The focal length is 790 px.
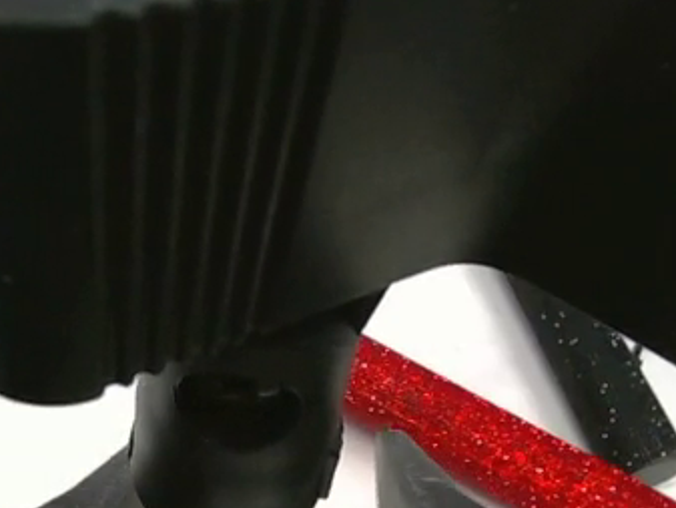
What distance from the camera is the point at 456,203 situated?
0.064m

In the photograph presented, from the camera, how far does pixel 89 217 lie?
5.1cm

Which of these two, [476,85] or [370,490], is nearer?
[476,85]

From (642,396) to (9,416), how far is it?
1.000 feet

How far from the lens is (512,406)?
0.406 m

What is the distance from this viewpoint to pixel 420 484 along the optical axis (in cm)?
11.0

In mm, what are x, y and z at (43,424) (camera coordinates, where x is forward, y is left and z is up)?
(356, 138, -80)

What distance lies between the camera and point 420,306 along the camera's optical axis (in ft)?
1.463

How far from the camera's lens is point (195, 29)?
1.80 inches

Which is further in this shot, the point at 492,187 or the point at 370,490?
the point at 370,490

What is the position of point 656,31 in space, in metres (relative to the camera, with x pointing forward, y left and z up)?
(0.054, -0.021, 0.014)

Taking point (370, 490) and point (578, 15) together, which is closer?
point (578, 15)

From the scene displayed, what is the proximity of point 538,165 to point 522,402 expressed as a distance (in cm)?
36.6

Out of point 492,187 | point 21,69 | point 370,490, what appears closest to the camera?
point 21,69

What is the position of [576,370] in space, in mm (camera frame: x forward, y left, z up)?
(391, -119, -58)

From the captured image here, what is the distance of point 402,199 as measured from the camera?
2.42 inches

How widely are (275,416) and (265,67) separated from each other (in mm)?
41

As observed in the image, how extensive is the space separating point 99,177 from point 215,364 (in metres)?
0.026

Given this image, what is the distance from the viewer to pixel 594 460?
35.2 centimetres

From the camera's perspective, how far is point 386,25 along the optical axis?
0.050 meters

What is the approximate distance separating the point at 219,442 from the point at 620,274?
1.61 inches

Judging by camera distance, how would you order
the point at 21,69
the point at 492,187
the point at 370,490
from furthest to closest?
the point at 370,490 > the point at 492,187 > the point at 21,69

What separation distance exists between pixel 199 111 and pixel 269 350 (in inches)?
1.06
